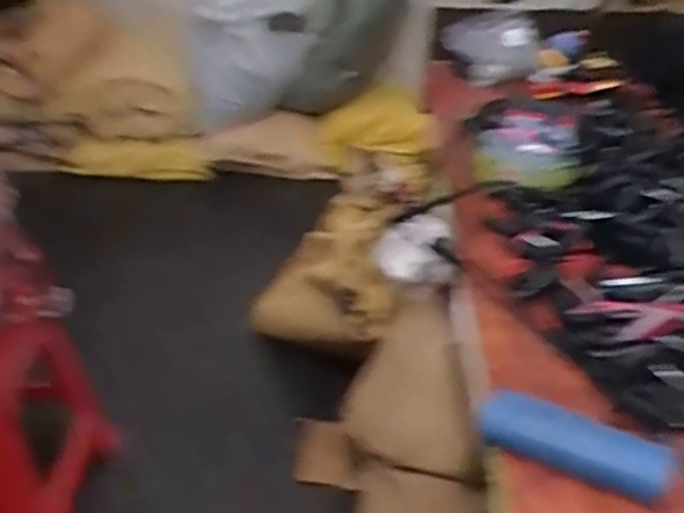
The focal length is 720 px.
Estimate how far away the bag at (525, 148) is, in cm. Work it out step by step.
Opposite edges: (473, 144), (578, 144)
Real size ≈ 15.6 cm
Size in pixels = 578 − 473 = 105 px
Depth = focal length × real size / size in pixels = 720 × 15.6 / 105 = 107.0 cm
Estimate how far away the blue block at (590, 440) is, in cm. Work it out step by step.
Opposite edges: (478, 407), (674, 482)
Real size ≈ 18.9 cm
Size in pixels = √((674 − 478)² + (482 − 407)²) = 210 px
Depth = focal length × real size / size in pixels = 720 × 18.9 / 210 = 64.8 cm
